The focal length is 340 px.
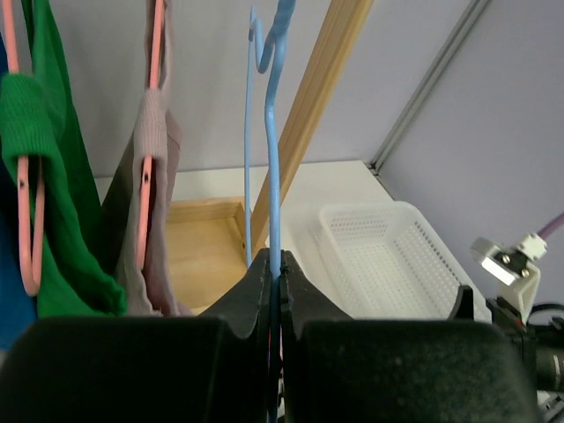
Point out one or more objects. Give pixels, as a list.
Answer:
- blue hanger [274, 176]

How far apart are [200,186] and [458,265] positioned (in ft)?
1.84

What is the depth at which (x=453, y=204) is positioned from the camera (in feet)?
2.89

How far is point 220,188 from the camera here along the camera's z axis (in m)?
0.77

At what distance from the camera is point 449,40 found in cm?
80.9

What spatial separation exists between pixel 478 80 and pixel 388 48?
8.97 inches

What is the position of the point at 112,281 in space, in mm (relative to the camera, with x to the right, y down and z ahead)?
(-145, 57, 289)

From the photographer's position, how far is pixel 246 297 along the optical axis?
0.306 feet

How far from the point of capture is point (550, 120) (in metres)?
0.68

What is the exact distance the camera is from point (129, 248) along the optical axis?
0.947 ft

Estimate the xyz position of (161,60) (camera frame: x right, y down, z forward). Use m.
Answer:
(-0.080, -0.101, 0.223)

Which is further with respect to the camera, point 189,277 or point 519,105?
point 519,105

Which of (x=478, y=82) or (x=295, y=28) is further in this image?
(x=478, y=82)

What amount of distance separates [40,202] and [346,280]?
482 millimetres

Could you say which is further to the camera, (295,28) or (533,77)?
(533,77)

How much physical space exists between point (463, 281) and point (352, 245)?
232 mm

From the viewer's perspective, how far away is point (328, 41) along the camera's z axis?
1.213 feet

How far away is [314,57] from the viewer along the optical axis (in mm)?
396
